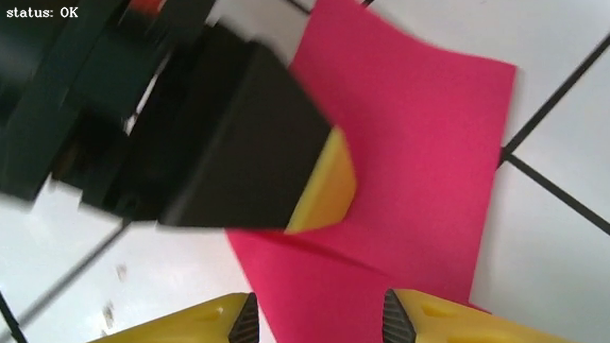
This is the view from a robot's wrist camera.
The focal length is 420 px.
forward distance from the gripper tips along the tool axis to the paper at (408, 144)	3.9 in.
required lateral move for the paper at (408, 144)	Right.
